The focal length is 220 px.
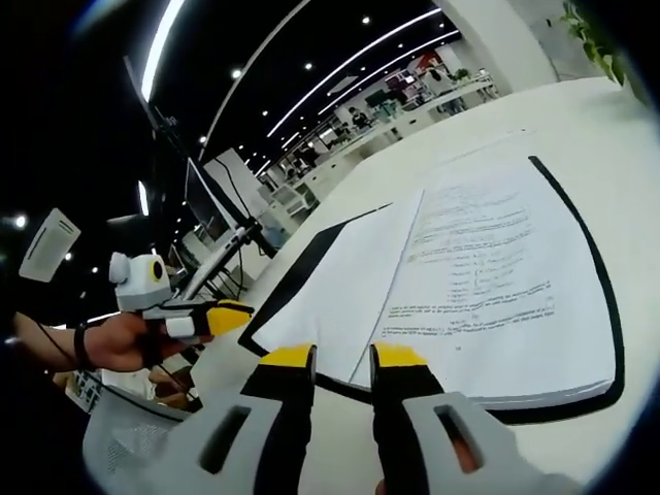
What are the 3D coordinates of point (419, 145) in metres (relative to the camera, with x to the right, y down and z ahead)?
(0.270, -0.356, 0.628)

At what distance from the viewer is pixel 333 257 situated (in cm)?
36.4

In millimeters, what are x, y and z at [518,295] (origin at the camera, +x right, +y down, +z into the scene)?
(120, 28, 106)

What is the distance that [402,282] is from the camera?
0.201 metres

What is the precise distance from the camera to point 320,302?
0.273 meters

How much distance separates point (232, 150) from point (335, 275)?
17.539ft

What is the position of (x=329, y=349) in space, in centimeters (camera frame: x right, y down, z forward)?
(-0.8, 9.1, 19.3)

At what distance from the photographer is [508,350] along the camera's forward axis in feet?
0.285

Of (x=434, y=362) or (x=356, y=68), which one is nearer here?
(x=434, y=362)

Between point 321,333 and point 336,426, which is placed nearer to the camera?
point 336,426

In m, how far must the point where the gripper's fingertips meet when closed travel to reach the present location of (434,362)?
0.059

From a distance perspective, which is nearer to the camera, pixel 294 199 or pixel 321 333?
pixel 321 333

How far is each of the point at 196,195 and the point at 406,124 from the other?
2.135 meters

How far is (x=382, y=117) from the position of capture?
468.7cm

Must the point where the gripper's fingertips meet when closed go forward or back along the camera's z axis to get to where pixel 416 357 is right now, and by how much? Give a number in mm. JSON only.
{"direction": "back", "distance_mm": 36}

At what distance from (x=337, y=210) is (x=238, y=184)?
4430 mm

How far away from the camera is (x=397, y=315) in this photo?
0.569 ft

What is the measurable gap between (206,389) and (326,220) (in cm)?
49.7

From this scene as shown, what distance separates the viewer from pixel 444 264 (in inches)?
7.09

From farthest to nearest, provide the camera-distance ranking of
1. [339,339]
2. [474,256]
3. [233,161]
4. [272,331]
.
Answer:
1. [233,161]
2. [272,331]
3. [339,339]
4. [474,256]

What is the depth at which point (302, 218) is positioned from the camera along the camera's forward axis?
11.285 ft

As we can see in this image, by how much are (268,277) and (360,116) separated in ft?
18.292

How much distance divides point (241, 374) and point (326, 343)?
6.48 inches

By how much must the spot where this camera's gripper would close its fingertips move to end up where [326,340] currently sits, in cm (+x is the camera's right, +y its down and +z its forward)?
(-1.5, 2.6, 7.9)

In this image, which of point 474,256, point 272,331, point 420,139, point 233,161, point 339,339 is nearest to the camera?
point 474,256

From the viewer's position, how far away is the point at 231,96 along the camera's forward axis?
2411 mm

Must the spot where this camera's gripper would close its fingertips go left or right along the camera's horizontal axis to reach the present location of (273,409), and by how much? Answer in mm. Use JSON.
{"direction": "left", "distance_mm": 24}
